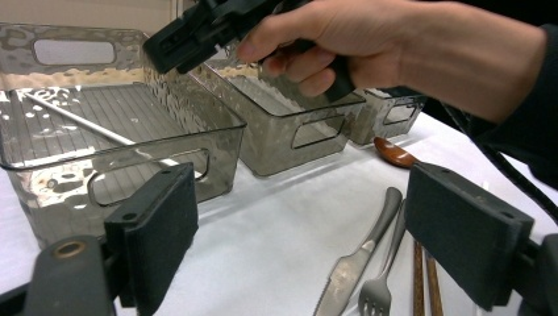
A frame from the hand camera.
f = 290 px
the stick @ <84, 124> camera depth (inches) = 12.0
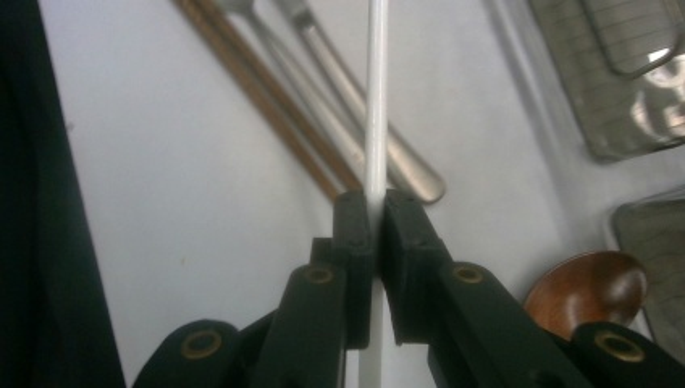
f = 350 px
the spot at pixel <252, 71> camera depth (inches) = 6.9
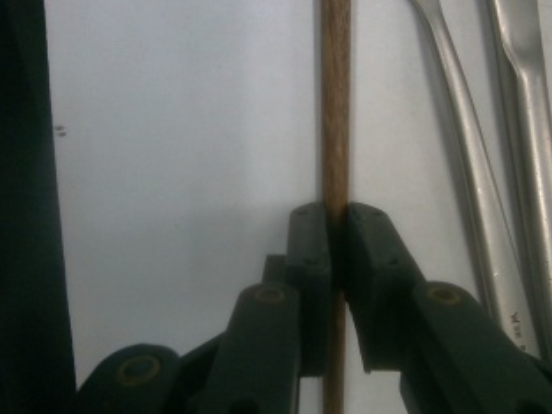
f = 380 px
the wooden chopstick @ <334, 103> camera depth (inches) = 4.0
